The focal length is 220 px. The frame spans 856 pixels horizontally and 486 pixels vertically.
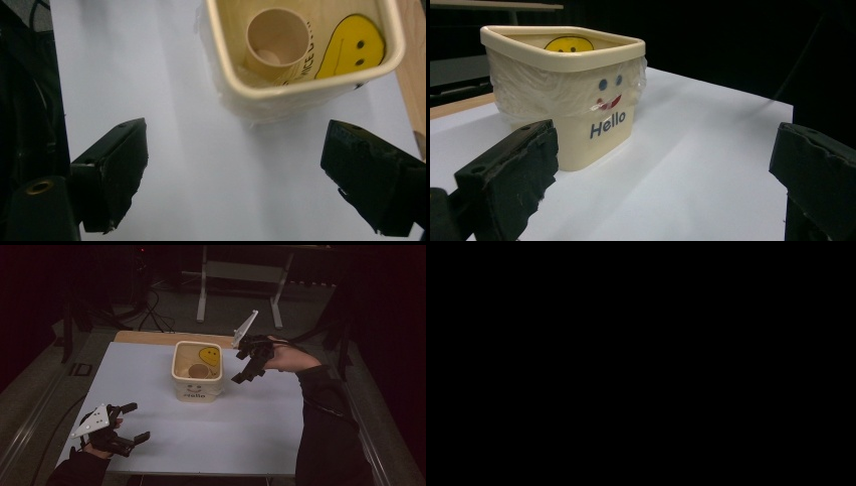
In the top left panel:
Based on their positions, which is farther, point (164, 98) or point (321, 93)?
point (164, 98)

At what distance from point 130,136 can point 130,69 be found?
278 millimetres

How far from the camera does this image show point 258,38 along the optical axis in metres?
0.300

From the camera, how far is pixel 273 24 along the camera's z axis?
27.4cm

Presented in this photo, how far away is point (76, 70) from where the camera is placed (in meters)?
0.325

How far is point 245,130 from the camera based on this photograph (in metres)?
0.320

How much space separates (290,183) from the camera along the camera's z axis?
31.3 centimetres

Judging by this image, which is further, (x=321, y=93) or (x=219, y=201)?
(x=219, y=201)

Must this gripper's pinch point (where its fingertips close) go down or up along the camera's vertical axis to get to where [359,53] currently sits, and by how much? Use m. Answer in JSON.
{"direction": "up", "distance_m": 0.074}

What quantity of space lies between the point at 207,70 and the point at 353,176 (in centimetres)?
27.6

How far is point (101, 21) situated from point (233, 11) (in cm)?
20.7

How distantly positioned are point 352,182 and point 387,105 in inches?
13.10

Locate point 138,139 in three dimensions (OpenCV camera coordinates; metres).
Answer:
(-0.028, 0.008, 0.084)

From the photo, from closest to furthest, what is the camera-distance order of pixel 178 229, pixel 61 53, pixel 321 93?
pixel 321 93 < pixel 178 229 < pixel 61 53

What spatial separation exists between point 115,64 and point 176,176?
191 mm

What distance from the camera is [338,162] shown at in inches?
3.25

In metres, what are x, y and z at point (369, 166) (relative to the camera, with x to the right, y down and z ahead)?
(0.050, 0.015, 0.069)

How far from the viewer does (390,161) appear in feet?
0.204

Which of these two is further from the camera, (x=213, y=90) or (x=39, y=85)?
(x=39, y=85)

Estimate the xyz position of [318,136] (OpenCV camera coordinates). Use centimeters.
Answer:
(15.5, 2.5, 32.1)

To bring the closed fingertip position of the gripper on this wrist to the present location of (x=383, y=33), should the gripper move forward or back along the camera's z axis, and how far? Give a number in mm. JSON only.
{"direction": "forward", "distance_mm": 85}

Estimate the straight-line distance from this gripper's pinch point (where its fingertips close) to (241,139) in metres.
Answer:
0.210

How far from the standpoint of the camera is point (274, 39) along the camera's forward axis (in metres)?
0.301

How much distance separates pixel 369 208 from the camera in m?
0.070

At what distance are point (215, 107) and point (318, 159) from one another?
169 mm

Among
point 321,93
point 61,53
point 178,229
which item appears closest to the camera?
point 321,93

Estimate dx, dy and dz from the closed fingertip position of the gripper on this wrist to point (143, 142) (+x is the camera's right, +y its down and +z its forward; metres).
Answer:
(-0.037, 0.002, -0.025)
